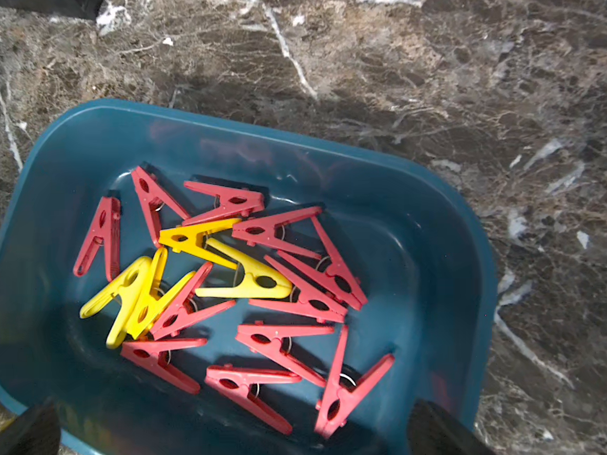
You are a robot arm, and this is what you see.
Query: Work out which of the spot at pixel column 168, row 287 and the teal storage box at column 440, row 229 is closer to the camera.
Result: the teal storage box at column 440, row 229
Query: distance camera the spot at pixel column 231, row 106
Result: 24.9 centimeters
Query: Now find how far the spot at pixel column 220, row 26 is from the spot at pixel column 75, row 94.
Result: 13.0 centimeters
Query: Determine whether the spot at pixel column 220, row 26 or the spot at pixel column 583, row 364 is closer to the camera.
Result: the spot at pixel column 583, row 364
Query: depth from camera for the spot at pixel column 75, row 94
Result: 25.8 centimeters
